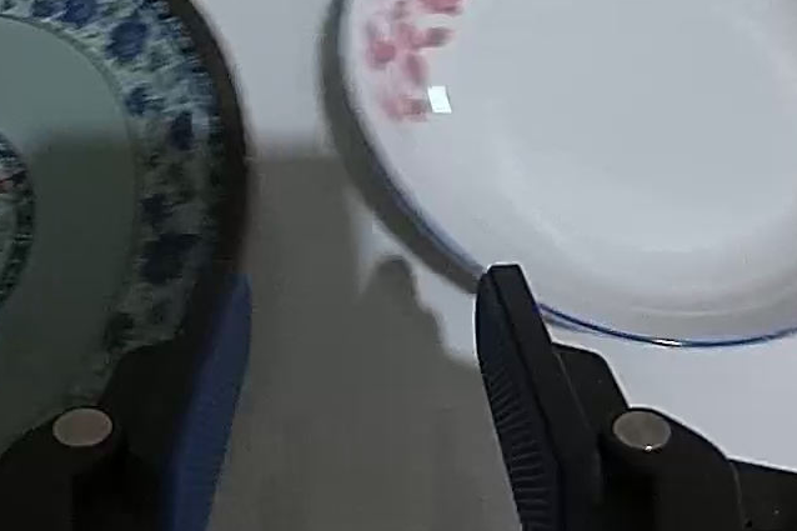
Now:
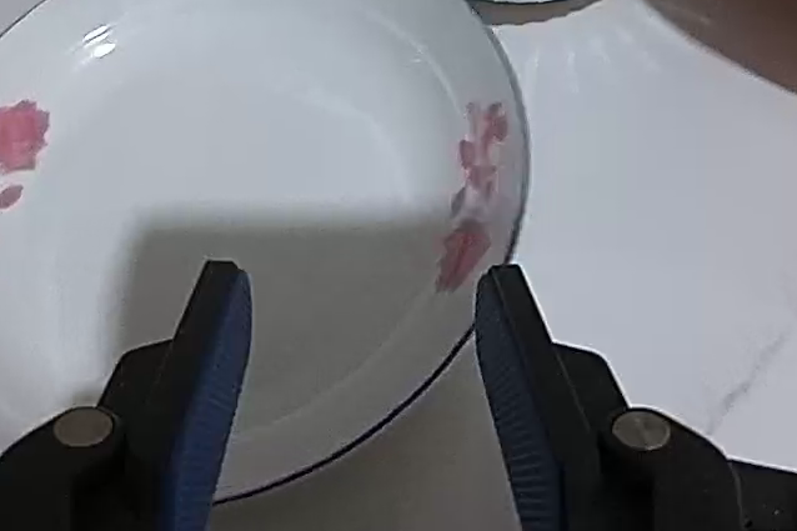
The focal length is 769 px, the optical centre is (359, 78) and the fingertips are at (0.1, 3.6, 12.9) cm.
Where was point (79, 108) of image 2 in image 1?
out of view
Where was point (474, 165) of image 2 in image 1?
out of view
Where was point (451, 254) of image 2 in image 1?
out of view
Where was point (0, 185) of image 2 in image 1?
[426, 23]
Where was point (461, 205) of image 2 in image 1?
out of view
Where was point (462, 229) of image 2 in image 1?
out of view
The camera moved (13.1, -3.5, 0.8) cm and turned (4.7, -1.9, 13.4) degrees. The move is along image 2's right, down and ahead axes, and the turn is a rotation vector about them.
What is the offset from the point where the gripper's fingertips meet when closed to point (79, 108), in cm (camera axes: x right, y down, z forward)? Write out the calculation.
In image 1: out of view, so can't triangulate
Depth ~ 22.9 cm
Right of the camera ~ -8.8 cm
Down from the camera ~ 0.9 cm
From the fingertips = (right, down, depth) - fingertips = (-8.8, 0.9, 22.9) - (0.1, 3.6, 12.9) = (-8.9, -2.7, 10.0) cm
Between the fingers? no
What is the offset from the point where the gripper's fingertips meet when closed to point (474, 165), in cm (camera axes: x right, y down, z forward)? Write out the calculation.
In image 1: out of view, so can't triangulate
Depth ~ 17.7 cm
Right of the camera = (x - centre x) * depth / focal length = (474 - 359) * 17.7 / 769 = 2.6 cm
Down from the camera = (y - centre y) * depth / focal length = (165 - 78) * 17.7 / 769 = 2.0 cm
From the fingertips = (right, down, depth) - fingertips = (2.6, 2.0, 17.7) - (0.1, 3.6, 12.9) = (2.5, -1.6, 4.8) cm
Between the fingers? no
